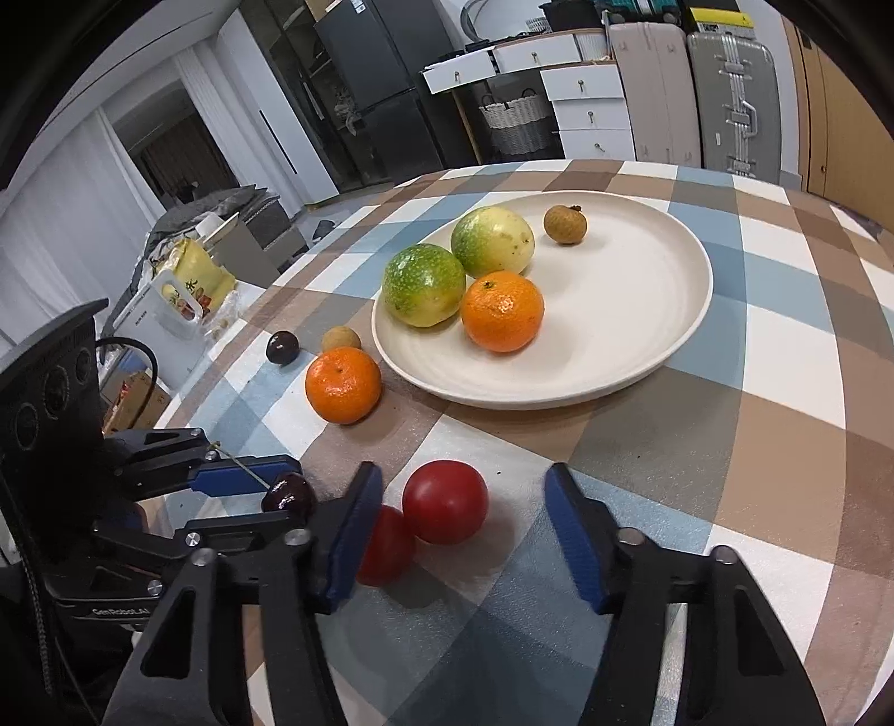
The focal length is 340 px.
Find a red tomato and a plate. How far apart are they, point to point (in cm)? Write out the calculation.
Red tomato: pixel (446, 501), depth: about 11.5 cm
Plate: pixel (643, 313), depth: about 17.3 cm
Gap across the image: about 13.6 cm
Depth gap = 17.3 - 11.5 = 5.8 cm
Distance = sqrt(gap across the image^2 + depth gap^2) = sqrt(13.6^2 + 5.8^2) = 14.8 cm
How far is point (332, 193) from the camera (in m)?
2.73
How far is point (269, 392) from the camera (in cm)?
25.7
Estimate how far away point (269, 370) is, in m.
0.28
